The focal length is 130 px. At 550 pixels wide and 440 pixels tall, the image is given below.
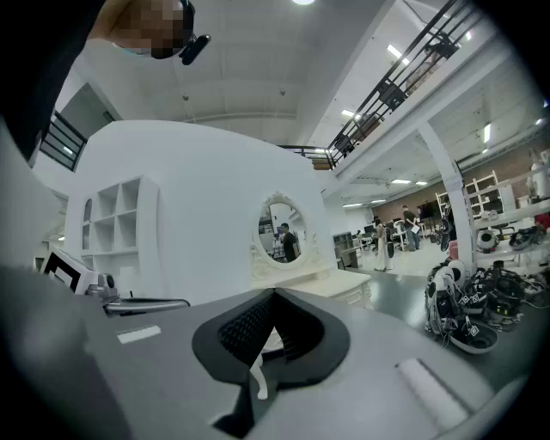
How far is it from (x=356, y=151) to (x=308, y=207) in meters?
2.35

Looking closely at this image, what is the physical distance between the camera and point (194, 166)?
3.608 ft

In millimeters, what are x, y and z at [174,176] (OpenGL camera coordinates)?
(-973, 442, -1034)

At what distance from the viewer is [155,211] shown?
96.0 cm

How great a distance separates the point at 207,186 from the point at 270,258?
0.86 meters

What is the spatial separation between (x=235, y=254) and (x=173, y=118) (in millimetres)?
5236

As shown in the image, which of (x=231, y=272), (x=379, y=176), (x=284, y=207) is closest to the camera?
(x=231, y=272)

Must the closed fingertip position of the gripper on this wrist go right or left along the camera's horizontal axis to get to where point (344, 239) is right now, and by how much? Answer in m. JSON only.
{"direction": "right", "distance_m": 2.248}

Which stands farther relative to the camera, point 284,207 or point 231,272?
point 284,207

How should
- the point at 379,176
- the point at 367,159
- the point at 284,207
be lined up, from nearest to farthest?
the point at 284,207 → the point at 367,159 → the point at 379,176

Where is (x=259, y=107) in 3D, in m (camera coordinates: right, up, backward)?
(-0.513, 3.750, -3.431)

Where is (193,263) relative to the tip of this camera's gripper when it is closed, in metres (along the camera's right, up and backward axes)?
(-0.668, -0.290, -0.850)

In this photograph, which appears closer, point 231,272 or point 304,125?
point 231,272

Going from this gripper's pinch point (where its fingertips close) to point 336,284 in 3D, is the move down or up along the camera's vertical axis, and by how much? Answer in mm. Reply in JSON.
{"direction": "down", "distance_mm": 401}

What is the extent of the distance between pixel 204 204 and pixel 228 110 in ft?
13.84

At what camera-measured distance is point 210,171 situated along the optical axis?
1.13m

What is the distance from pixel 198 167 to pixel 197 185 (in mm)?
198

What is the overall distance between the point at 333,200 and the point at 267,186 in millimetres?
4213

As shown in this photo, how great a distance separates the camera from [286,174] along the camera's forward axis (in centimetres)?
129.1

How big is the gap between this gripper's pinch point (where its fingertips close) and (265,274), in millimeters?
1027

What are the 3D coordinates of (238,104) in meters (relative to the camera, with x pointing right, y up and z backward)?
(-1.141, 3.710, -3.178)

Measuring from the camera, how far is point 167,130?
1082 millimetres

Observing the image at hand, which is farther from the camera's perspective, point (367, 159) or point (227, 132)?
point (367, 159)

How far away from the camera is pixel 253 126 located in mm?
4049

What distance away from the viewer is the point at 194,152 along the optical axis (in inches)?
44.25

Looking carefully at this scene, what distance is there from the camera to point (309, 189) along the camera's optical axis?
4.303 feet

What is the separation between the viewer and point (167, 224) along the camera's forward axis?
96.2 cm
